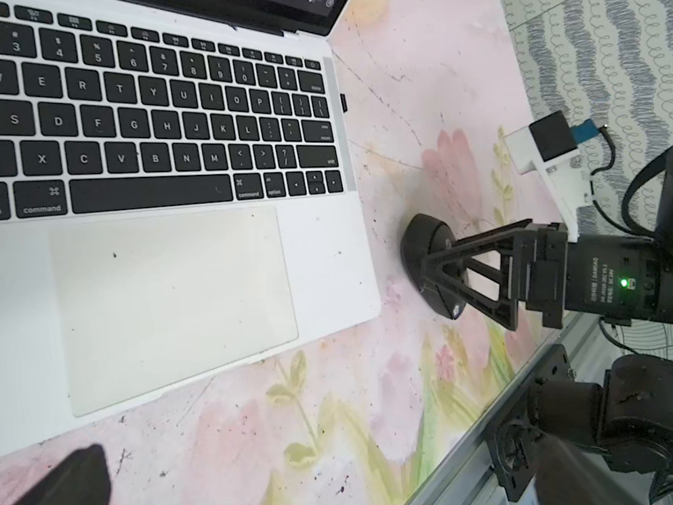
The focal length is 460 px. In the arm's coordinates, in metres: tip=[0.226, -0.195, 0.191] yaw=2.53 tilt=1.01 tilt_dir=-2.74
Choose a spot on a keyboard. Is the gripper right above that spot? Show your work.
Keyboard: at (3, 110)
Spot straight below the gripper: (94, 424)
Offset right in the picture: about -0.062 m
Offset up in the picture: about 0.130 m
Picture right, in the arm's axes = (cos(yaw), sin(yaw)) = (cos(2.53), sin(2.53)) = (-0.819, 0.574)
Picture up, in the arm's axes = (-sin(yaw), cos(yaw)) = (-0.574, -0.819)
Move = offset right * picture right + offset up * picture up = -0.062 * (-0.819, 0.574) + 0.130 * (-0.574, -0.819) = (-0.024, -0.142) m
Target = tip + move = (0.226, -0.195) + (-0.024, -0.142) = (0.202, -0.337) m
Length of the move = sqrt((-0.024)^2 + (-0.142)^2) = 0.144 m
Lined up (within 0.02 m)? 0.144 >= 0.02, so no
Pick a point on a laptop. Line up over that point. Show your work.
Laptop: at (53, 3)
Spot straight below the gripper: (94, 424)
Offset right in the picture: about -0.052 m
Offset up in the picture: about 0.192 m
Picture right, in the arm's axes = (cos(yaw), sin(yaw)) = (cos(2.53), sin(2.53)) = (-0.819, 0.574)
Picture up, in the arm's axes = (-sin(yaw), cos(yaw)) = (-0.574, -0.819)
Move = offset right * picture right + offset up * picture up = -0.052 * (-0.819, 0.574) + 0.192 * (-0.574, -0.819) = (-0.068, -0.187) m
Target = tip + move = (0.226, -0.195) + (-0.068, -0.187) = (0.158, -0.382) m
Length of the move = sqrt((-0.068)^2 + (-0.187)^2) = 0.199 m
Already lined up (within 0.02 m)? 0.199 >= 0.02, so no
